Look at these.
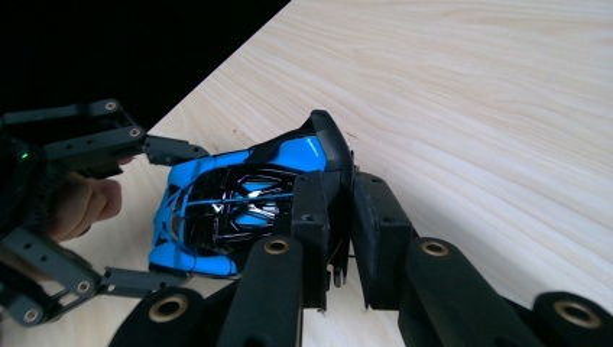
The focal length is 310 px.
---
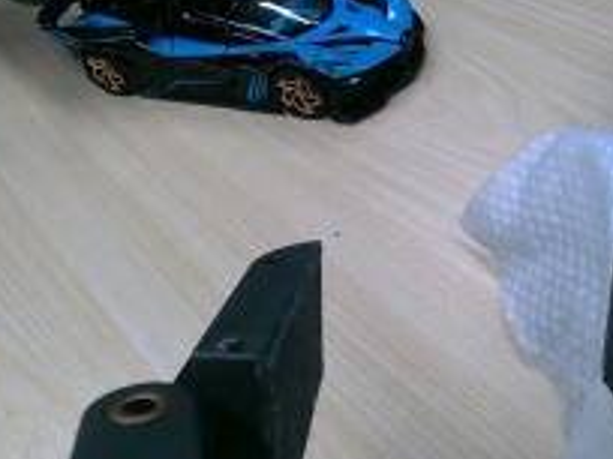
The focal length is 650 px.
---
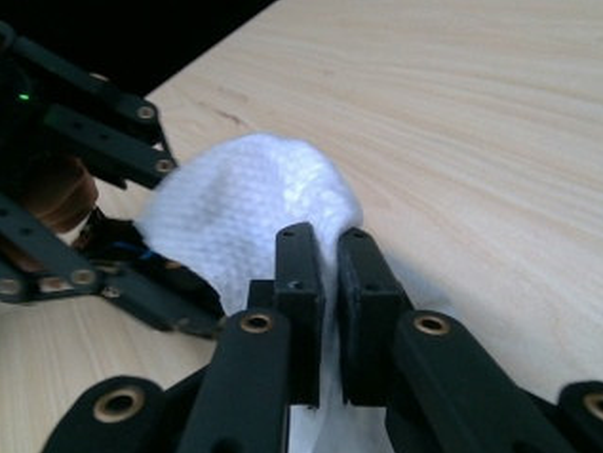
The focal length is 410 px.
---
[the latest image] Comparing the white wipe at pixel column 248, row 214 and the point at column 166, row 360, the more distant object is the point at column 166, row 360.
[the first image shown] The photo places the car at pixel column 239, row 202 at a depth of 13 cm.
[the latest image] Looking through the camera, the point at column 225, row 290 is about 12 cm away.
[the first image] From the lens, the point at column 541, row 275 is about 15 cm away.
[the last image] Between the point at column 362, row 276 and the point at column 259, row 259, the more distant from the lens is the point at column 259, row 259.
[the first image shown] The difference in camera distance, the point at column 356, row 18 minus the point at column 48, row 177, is 15 cm.
